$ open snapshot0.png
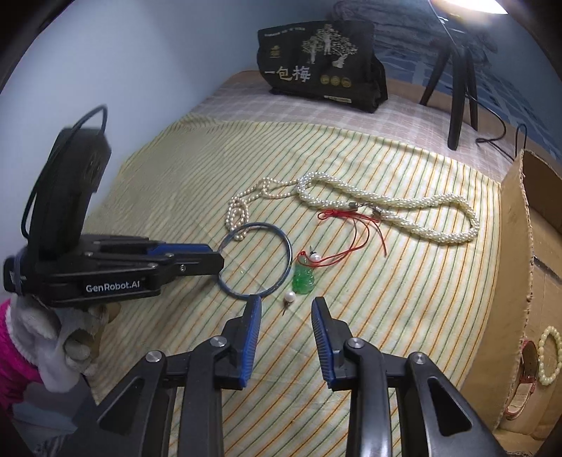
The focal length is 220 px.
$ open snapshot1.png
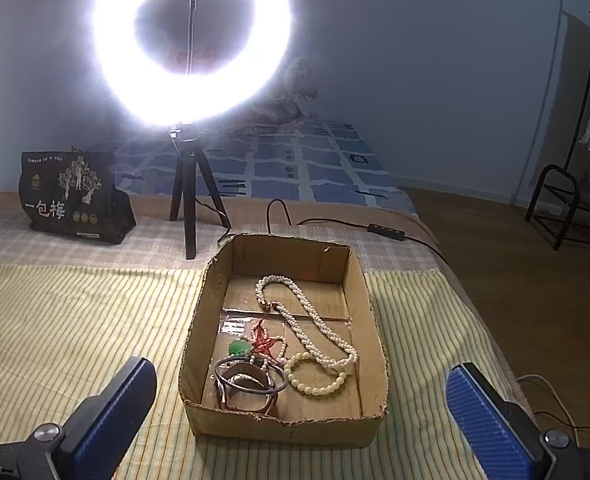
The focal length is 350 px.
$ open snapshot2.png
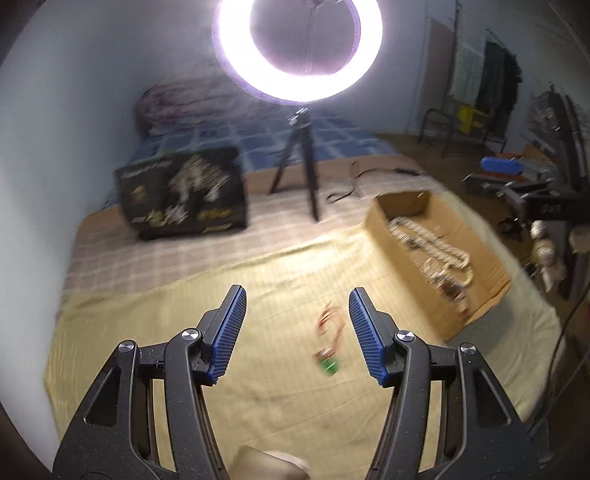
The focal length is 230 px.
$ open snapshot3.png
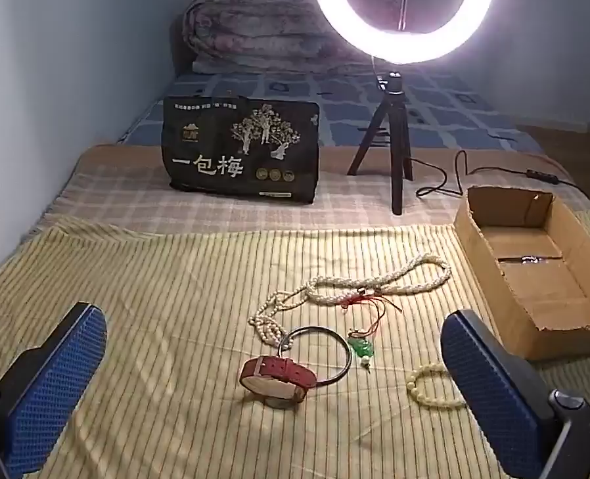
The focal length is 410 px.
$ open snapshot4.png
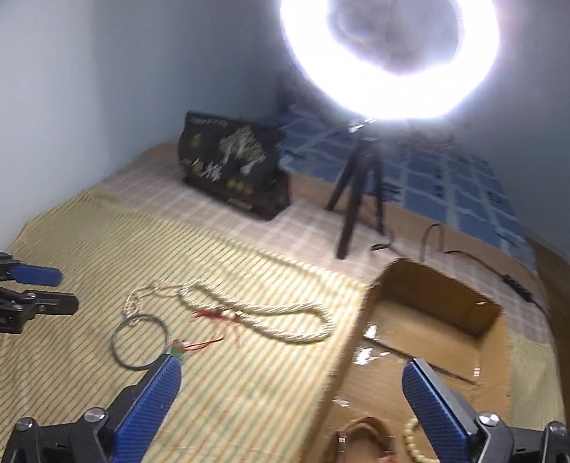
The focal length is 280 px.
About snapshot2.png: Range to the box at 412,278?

approximately 28.7 centimeters

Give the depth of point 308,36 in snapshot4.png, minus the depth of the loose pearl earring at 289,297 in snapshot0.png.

15.4 centimeters

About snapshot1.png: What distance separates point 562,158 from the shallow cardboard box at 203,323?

approximately 242.2 centimeters

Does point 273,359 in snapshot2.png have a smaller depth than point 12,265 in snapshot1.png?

yes

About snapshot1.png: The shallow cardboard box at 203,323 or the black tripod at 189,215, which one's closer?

the shallow cardboard box

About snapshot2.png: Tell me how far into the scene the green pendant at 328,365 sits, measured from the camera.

approximately 23.7 centimeters

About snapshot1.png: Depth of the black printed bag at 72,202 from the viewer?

approximately 50.3 centimeters

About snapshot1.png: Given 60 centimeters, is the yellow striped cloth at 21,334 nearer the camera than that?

yes

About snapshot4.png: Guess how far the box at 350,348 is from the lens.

approximately 23.4 centimeters

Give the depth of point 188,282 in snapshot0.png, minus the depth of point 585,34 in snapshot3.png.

-136.8 centimeters

